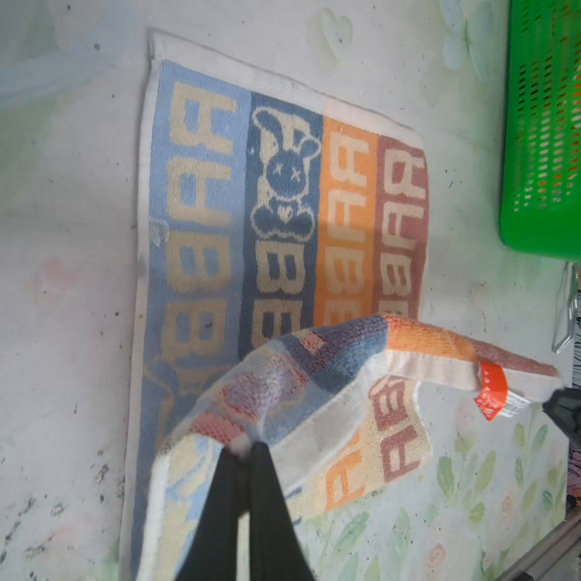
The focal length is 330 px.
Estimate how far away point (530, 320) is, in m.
0.427
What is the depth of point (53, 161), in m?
0.164
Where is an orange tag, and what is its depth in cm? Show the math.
Pixel: (492, 390)
Endpoints: (489, 419), (496, 364)
Size in pixels = √((496 − 489)² + (419 − 364)²) = 55 px
Real size ≈ 3.2 cm
Distance from the camera = focal length × real size ÷ size in pixels = 330 × 3.2 ÷ 55 = 19.2 cm
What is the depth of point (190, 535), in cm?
16.8
